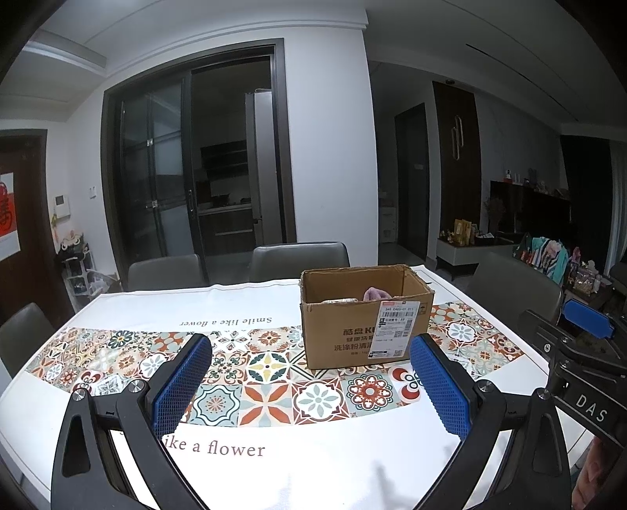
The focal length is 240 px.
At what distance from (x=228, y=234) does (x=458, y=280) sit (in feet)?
10.263

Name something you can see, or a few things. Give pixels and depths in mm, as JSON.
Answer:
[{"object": "table", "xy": [314, 463], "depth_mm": 249}]

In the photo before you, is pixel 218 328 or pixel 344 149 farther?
pixel 344 149

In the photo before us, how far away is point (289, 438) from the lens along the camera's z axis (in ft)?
0.960

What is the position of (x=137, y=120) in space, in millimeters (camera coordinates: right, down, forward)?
(-1392, -1175, 1290)

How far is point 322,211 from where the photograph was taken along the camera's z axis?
5.224 ft

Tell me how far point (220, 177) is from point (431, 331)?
12.146 feet

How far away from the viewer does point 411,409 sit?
0.318 metres

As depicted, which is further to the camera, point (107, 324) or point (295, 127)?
point (295, 127)

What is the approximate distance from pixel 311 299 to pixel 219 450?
0.364m

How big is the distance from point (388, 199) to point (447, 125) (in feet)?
5.625

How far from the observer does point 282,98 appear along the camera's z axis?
1.309 m

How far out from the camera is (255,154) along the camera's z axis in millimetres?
1642

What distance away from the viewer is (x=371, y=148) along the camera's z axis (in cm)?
146.7

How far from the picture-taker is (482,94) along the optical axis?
1.903m

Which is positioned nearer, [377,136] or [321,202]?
[321,202]

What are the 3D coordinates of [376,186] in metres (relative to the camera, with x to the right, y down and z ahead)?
(0.453, -0.553, 1.564)

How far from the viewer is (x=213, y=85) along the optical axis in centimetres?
212.0
